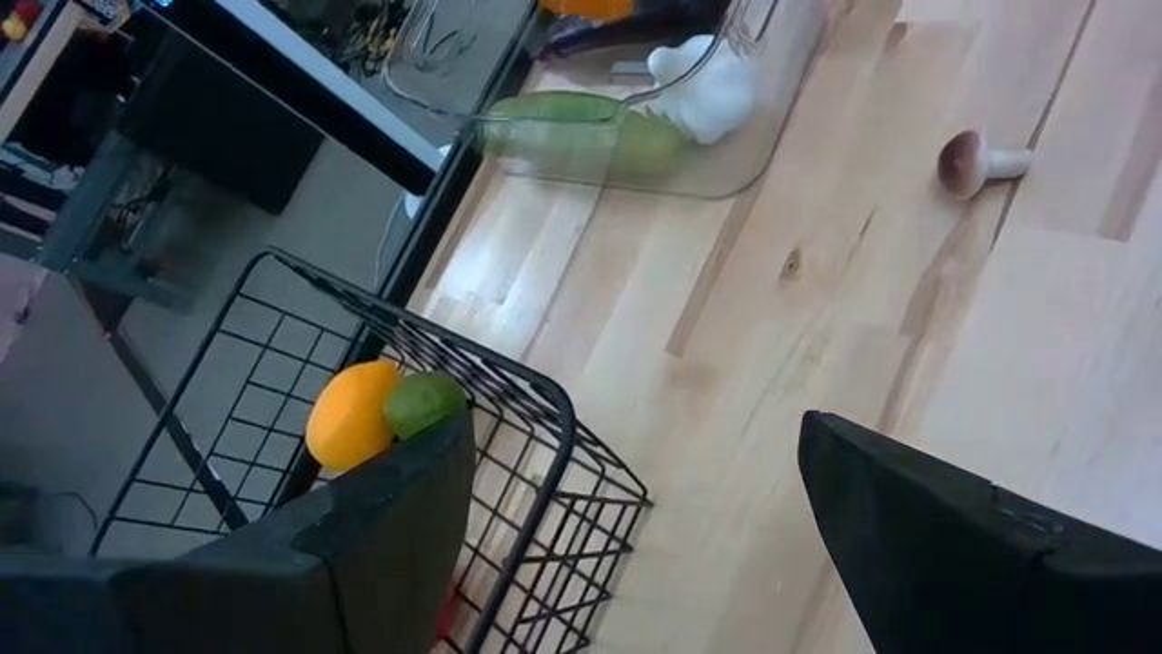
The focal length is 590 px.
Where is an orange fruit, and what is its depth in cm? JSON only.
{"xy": [349, 436], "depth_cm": 37.9}
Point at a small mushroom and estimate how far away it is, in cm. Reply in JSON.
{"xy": [970, 164], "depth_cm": 25.9}
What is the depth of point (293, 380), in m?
2.023
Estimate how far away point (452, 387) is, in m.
0.375
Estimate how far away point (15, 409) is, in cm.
332.6
